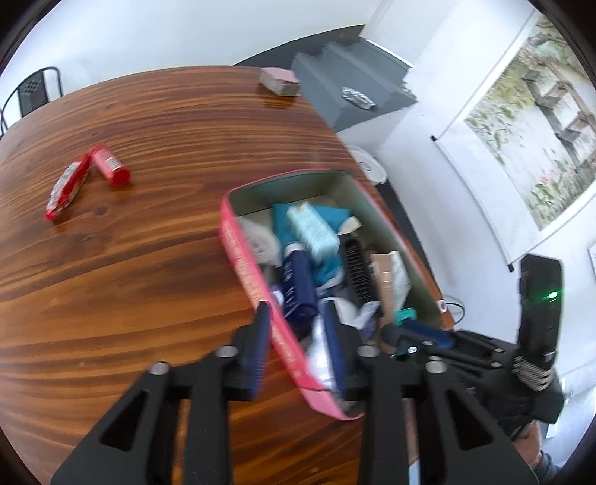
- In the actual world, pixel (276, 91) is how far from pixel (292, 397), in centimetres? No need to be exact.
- 59 centimetres
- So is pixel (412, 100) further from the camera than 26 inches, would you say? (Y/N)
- Y.
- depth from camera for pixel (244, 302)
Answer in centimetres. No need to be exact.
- That's 22 centimetres.
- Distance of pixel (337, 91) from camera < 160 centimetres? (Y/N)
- Y.
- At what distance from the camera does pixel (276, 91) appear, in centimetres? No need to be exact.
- Approximately 46 centimetres.
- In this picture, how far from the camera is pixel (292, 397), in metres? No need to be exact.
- Estimated at 0.19 metres.
